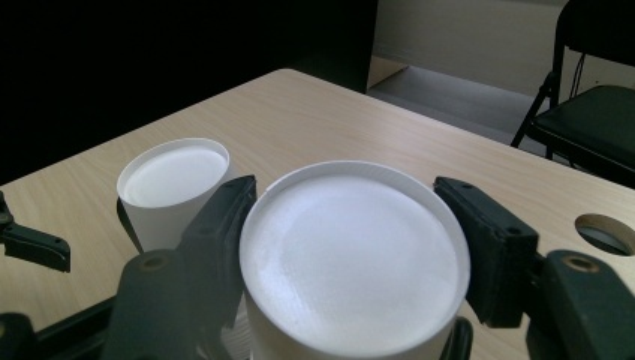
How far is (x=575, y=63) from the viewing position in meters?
1.15

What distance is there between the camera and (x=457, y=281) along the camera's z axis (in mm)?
73

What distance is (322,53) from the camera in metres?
1.15

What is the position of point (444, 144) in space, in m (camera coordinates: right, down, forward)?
(0.164, -0.046, 0.416)

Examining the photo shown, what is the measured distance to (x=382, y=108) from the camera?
0.50m

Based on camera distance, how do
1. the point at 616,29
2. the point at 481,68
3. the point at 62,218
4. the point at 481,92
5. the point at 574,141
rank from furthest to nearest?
the point at 481,92 > the point at 481,68 > the point at 574,141 > the point at 616,29 > the point at 62,218

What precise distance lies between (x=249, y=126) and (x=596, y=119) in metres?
0.92

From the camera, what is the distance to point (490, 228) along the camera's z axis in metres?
0.07

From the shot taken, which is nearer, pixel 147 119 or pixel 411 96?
pixel 147 119

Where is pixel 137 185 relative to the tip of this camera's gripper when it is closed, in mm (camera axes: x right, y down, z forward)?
(-93, -6, 39)

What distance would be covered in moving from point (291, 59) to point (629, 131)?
93.3cm

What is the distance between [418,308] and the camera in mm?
69

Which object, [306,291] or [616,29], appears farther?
[616,29]

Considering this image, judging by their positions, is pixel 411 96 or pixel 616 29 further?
pixel 411 96

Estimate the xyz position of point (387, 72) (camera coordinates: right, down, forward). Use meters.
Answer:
(0.453, -0.688, 2.069)

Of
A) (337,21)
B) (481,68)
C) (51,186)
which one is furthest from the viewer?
(481,68)

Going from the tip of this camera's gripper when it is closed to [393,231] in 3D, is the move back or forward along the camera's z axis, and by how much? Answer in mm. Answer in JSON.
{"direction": "back", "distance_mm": 31}

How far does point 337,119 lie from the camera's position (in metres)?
0.48

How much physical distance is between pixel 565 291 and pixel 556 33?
99.6cm

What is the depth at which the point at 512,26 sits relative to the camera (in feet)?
4.12

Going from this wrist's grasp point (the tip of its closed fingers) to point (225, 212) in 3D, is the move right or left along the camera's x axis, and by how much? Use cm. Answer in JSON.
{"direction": "left", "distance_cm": 3.1}

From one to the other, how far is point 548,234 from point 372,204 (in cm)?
29.6

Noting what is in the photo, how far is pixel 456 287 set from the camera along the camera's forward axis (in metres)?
0.07

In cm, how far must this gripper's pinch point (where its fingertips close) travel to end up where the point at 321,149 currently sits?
31.6

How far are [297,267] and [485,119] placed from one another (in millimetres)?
1823

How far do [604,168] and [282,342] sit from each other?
39.16 inches

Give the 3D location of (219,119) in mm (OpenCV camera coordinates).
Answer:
(-149, -95, 502)
